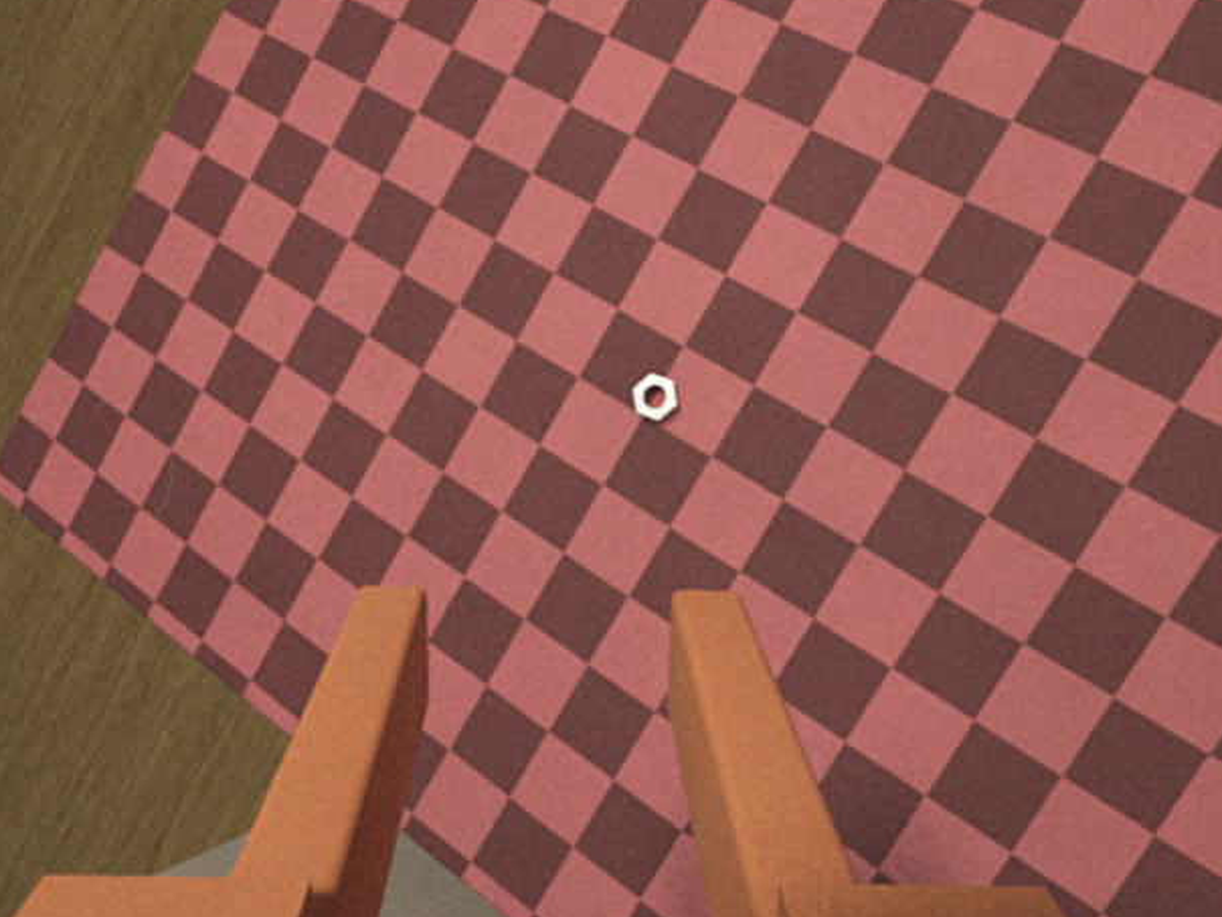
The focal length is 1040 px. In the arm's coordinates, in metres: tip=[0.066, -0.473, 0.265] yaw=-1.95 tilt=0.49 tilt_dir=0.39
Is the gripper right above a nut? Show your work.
Nut: pixel (648, 387)
Spot straight below the gripper: (769, 576)
Error right in the image ≈ -0.038 m
Error up in the image ≈ 0.059 m
Image right, in the arm's axes = (cos(yaw), sin(yaw)) = (cos(-1.95), sin(-1.95)) = (-0.370, -0.929)
Image up, in the arm's axes = (-sin(yaw), cos(yaw)) = (0.929, -0.370)
Move = error right × image right + error up × image up = -0.038 × (-0.370, -0.929) + 0.059 × (0.929, -0.370) = (0.069, 0.013) m
New position = tip + move = (0.066, -0.473) + (0.069, 0.013) = (0.135, -0.460) m
Distance to move = √(0.069² + 0.013²) = 0.070 m
Lined up (within 0.02 m)? 0.070 ≥ 0.02, so no
